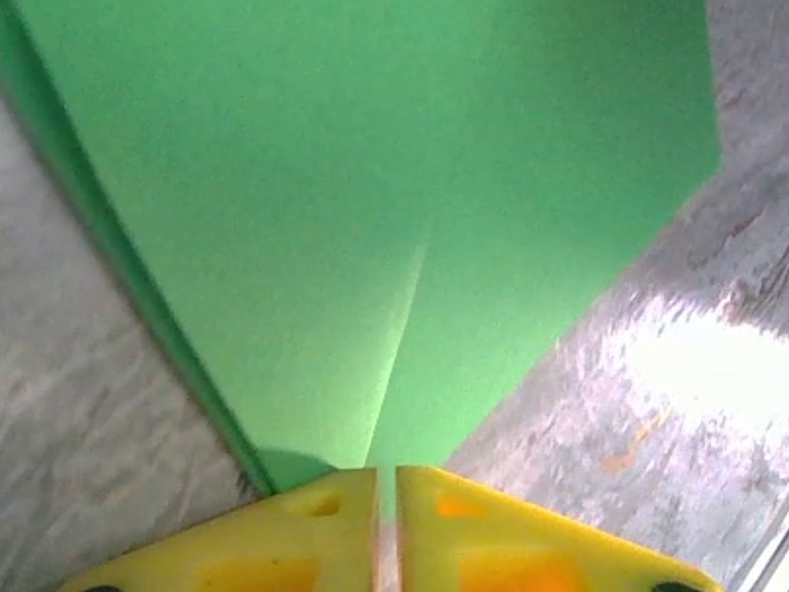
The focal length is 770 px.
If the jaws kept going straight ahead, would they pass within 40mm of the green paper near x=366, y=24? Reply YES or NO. NO
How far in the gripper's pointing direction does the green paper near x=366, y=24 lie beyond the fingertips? 11mm
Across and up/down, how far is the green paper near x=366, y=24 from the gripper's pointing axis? left: 2mm, up: 56mm
